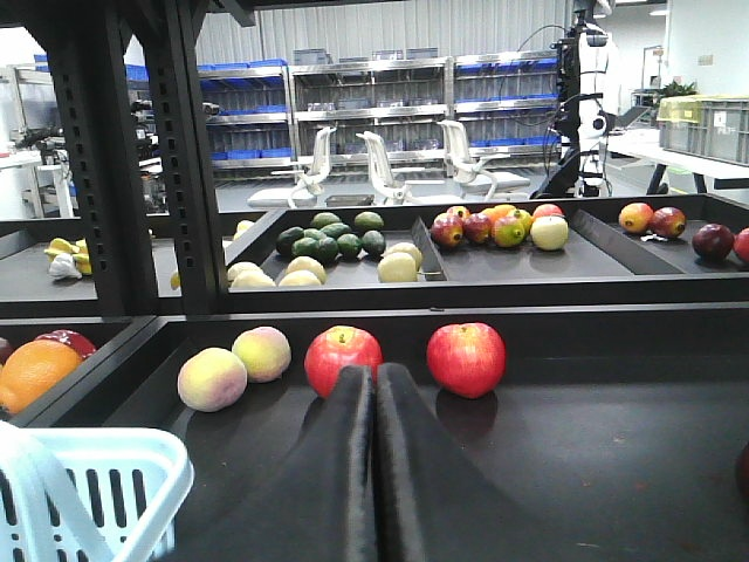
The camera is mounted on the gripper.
Relative to my gripper, is the basket at (115, 482) on the left or the right?

Left

Give the along-axis distance from the fingertip plane to the basket at (115, 482). Give it in m. A rough figure will do.

About 0.23 metres

